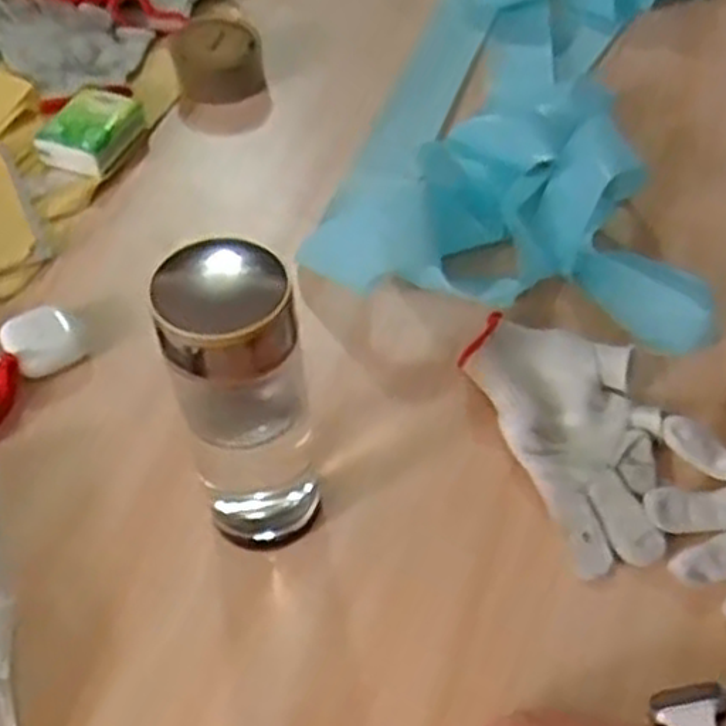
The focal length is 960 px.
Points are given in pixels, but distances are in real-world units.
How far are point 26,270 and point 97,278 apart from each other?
0.174 ft

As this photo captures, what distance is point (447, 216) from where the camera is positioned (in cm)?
70.2

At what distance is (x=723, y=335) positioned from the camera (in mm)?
665

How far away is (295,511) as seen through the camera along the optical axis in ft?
1.831

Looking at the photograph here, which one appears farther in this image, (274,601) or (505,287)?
(505,287)

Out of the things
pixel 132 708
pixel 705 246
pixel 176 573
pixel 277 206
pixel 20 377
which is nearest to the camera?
pixel 132 708

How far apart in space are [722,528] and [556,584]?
0.354 ft

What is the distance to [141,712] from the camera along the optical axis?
0.503 m

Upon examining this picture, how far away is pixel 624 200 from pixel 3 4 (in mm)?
568

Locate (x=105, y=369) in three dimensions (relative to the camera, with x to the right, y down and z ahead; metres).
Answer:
(-0.167, 0.005, 0.649)

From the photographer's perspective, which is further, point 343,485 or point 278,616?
point 343,485

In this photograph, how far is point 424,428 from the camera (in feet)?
2.032

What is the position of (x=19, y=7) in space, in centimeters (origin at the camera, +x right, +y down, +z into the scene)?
(-29.7, -30.8, 89.9)

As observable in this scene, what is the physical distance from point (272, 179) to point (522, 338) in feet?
0.903

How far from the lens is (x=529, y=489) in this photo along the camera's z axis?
0.574 m

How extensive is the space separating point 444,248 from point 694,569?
0.289 m

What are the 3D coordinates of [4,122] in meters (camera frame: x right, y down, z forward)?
(-0.278, -0.186, 0.801)

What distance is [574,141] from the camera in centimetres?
72.0

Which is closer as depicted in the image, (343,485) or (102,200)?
(343,485)

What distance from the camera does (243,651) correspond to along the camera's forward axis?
0.532 m

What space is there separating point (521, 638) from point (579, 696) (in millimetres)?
45

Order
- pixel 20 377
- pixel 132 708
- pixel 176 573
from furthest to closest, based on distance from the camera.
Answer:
pixel 20 377 > pixel 176 573 > pixel 132 708

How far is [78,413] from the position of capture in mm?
621
